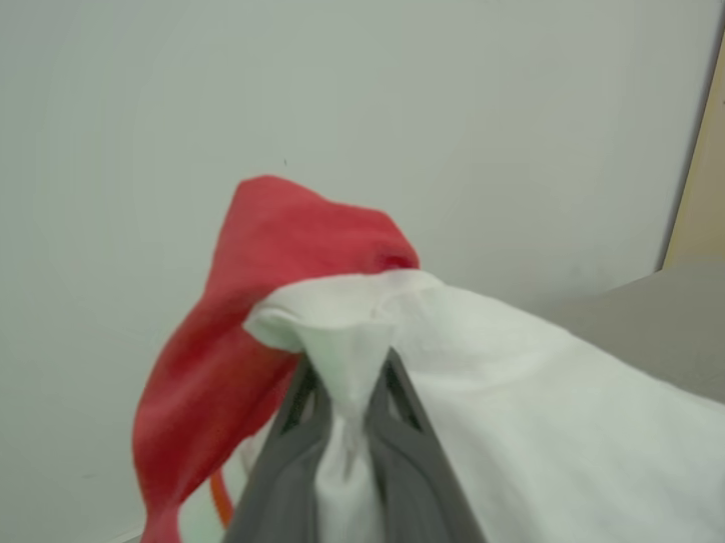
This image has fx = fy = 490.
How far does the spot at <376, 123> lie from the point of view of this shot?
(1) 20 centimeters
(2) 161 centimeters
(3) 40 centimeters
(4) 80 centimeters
(4) 80 centimeters

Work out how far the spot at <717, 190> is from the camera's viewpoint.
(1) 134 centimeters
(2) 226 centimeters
(1) 134 centimeters

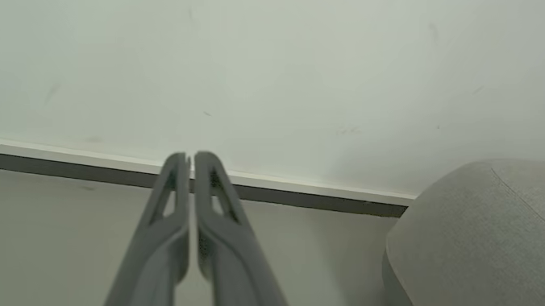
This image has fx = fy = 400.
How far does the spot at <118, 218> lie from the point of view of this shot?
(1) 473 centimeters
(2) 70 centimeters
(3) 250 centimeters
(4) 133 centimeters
(2) 70 centimeters

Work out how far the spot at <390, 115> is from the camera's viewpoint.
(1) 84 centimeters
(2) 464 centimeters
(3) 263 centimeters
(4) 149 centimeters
(1) 84 centimeters

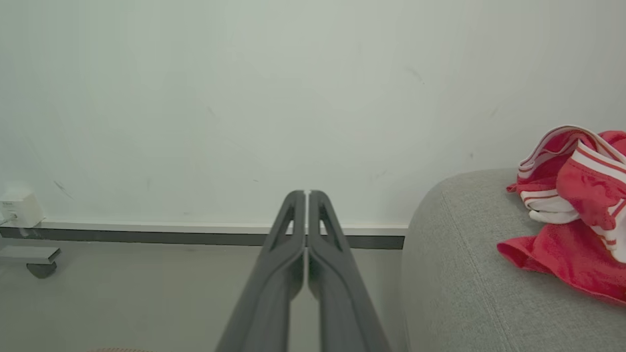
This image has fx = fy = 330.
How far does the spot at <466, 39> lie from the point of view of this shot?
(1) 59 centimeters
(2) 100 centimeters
(1) 59 centimeters

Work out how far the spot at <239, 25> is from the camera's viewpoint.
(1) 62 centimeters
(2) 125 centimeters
(1) 62 centimeters

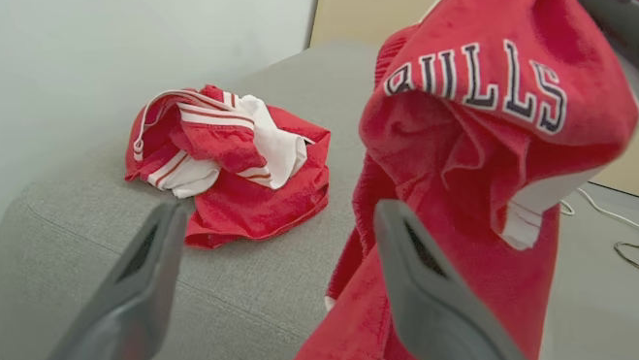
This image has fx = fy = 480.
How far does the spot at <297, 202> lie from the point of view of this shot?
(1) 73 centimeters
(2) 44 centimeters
(2) 44 centimeters

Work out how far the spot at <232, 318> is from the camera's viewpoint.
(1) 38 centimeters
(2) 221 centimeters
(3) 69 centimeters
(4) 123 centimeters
(1) 38 centimeters

